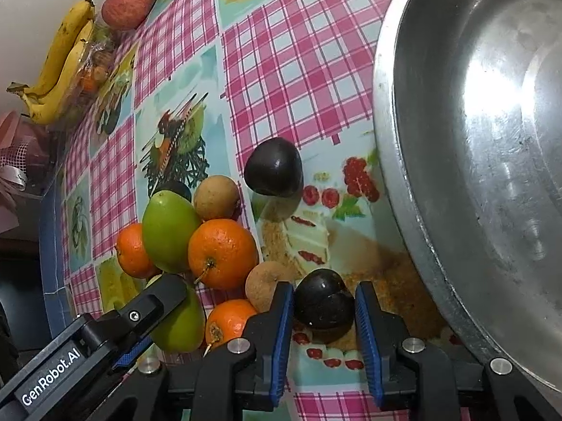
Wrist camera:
Toward the green fruit at x=169, y=224, how far does the small dark fruit at x=273, y=168 need to go in each camera direction: left/right, up/down, forward/back? [mm] Roughly is fine. Count right and up and forward as positive.

-59, -26, +11

Is the small dark fruit at x=273, y=168 too wide for the robot's fingers, which open to 40 mm?

No.

